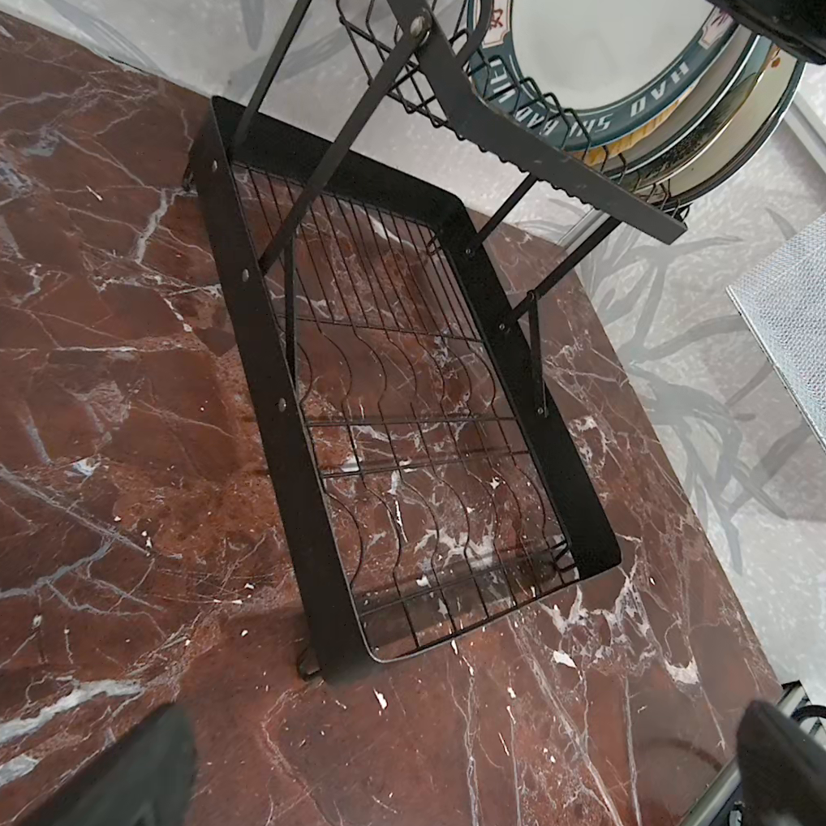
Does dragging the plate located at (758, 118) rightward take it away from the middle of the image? yes
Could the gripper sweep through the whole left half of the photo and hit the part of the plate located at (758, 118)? no
